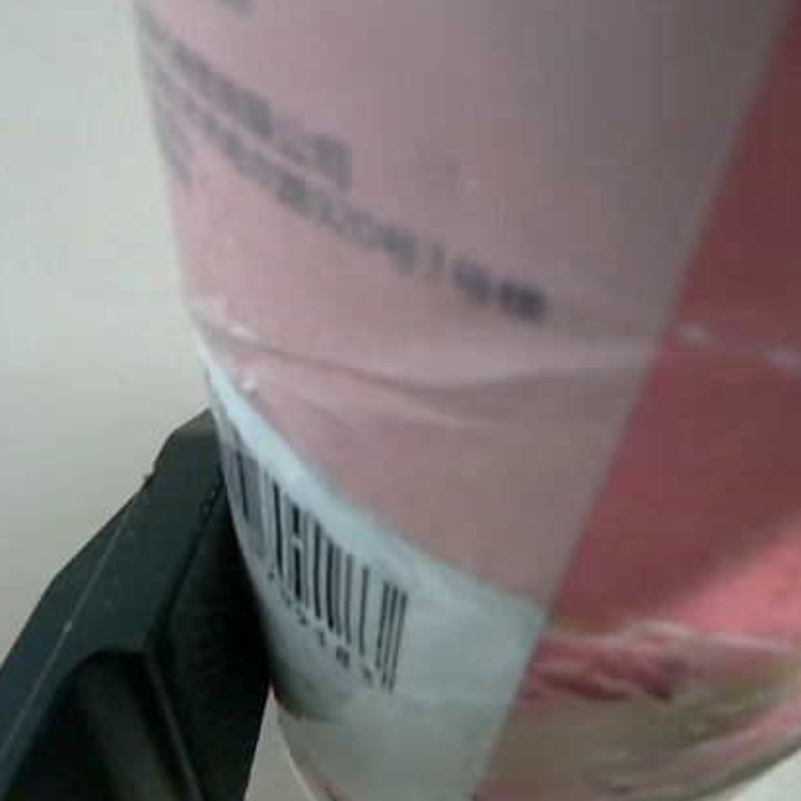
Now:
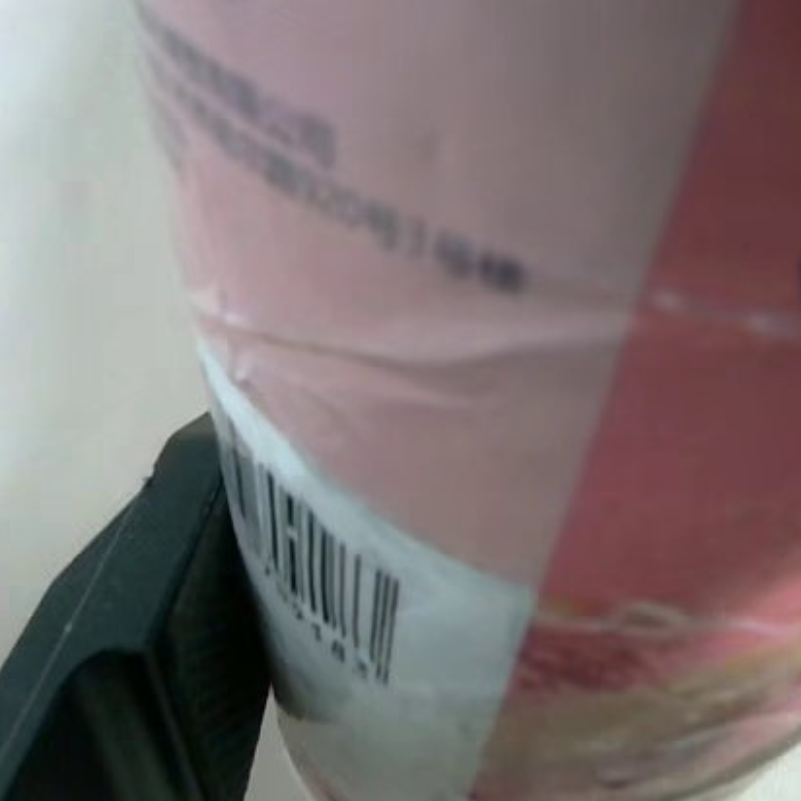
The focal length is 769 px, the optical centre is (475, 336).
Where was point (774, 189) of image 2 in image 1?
moved
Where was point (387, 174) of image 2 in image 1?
moved
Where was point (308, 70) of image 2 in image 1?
moved
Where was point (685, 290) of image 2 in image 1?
moved
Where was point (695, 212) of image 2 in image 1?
moved
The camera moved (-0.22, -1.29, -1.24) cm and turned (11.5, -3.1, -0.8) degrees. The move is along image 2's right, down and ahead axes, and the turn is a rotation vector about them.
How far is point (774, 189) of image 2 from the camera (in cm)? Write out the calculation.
Match in image 1: it moved, so can't triangulate
Depth by eye ≈ 4.5 cm
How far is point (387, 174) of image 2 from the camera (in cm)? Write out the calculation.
Match in image 1: it moved, so can't triangulate
Depth by eye ≈ 4.8 cm
